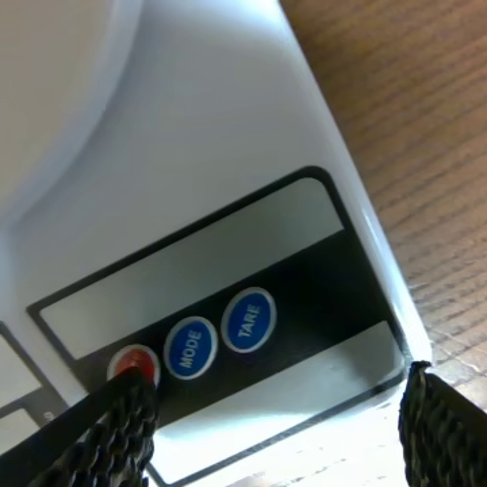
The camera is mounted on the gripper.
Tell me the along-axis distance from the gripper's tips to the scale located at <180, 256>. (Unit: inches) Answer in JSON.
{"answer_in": 0.4}
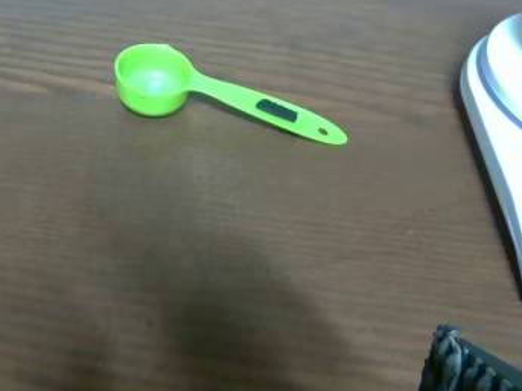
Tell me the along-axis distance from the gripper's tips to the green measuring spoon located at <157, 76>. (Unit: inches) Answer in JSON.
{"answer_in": 8.5}
